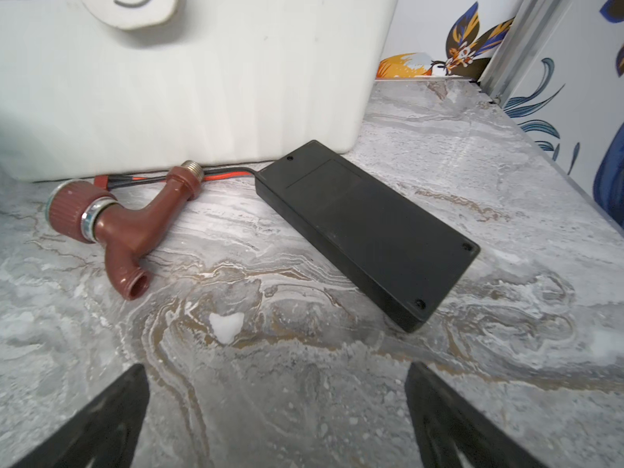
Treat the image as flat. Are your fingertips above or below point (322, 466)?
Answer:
Above.
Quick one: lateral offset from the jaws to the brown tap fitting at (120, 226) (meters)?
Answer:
0.105 meters to the left.
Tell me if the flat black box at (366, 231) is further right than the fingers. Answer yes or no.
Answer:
Yes.
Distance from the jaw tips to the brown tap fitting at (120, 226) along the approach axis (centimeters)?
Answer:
Approximately 8.9 centimeters.
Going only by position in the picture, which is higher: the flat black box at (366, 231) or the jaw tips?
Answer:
The flat black box at (366, 231).
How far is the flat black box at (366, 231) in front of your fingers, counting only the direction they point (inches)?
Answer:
Approximately 3.6 inches.
